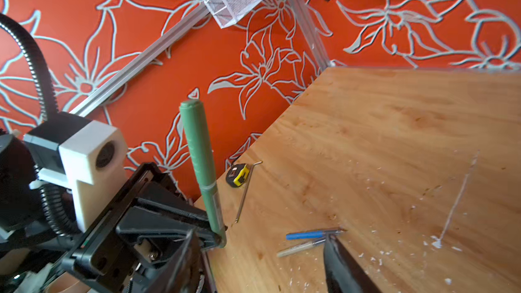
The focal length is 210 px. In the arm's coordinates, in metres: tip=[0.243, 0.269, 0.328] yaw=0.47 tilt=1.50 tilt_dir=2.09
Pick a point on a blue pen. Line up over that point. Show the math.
Blue pen: pixel (312, 233)
Where the gripper would land: below the image
Gap right in the image ≈ -0.071 m
Gap up in the image ≈ 0.189 m
Image right, in the arm's axes = (cos(yaw), sin(yaw)) = (cos(0.47), sin(0.47)) = (0.892, 0.453)
Image up, in the arm's axes = (-sin(yaw), cos(yaw)) = (-0.453, 0.892)
Move = gap right * image right + gap up * image up = -0.071 * (0.892, 0.453) + 0.189 * (-0.453, 0.892) = (-0.149, 0.136) m
New position = tip + move = (0.243, 0.269) + (-0.149, 0.136) = (0.094, 0.405) m
Distance to move = sqrt((-0.149)^2 + 0.136^2) = 0.202 m
Already lined up (within 0.02 m)? 0.202 >= 0.02, so no
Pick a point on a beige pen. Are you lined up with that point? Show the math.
Beige pen: pixel (299, 247)
Where the gripper would land: below the image
Gap right in the image ≈ -0.104 m
Gap up in the image ≈ 0.174 m
Image right, in the arm's axes = (cos(yaw), sin(yaw)) = (cos(0.47), sin(0.47)) = (0.892, 0.453)
Image up, in the arm's axes = (-sin(yaw), cos(yaw)) = (-0.453, 0.892)
Move = gap right * image right + gap up * image up = -0.104 * (0.892, 0.453) + 0.174 * (-0.453, 0.892) = (-0.172, 0.108) m
New position = tip + move = (0.243, 0.269) + (-0.172, 0.108) = (0.071, 0.377) m
Distance to move = sqrt((-0.172)^2 + 0.108^2) = 0.203 m
Lined up (within 0.02 m)? 0.203 >= 0.02, so no
